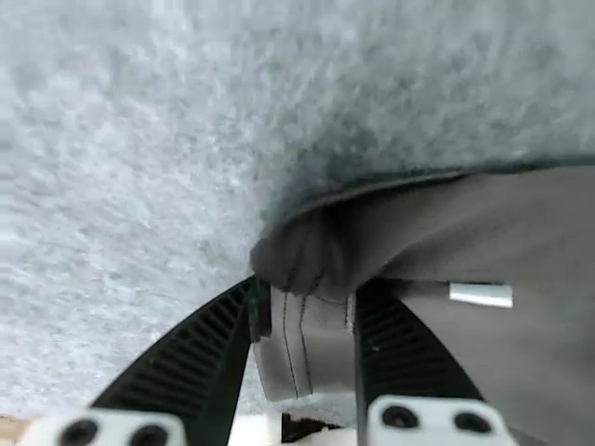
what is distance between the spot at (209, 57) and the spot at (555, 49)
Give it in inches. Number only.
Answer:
3
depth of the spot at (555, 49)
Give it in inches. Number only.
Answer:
3
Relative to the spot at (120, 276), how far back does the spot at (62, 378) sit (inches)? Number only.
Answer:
2
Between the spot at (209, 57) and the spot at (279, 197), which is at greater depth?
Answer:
spot at (279, 197)
